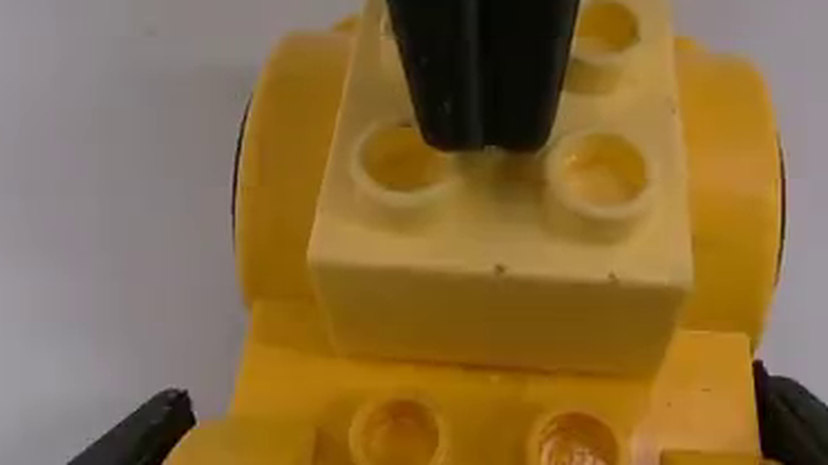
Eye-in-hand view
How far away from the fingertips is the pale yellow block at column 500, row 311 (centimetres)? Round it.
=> 3 centimetres.
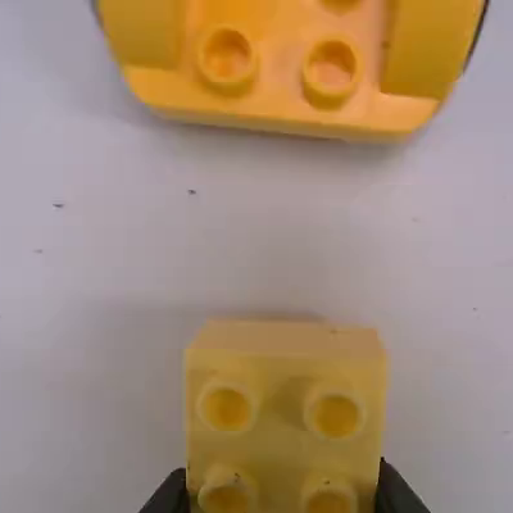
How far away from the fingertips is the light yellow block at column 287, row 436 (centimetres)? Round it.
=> 2 centimetres.
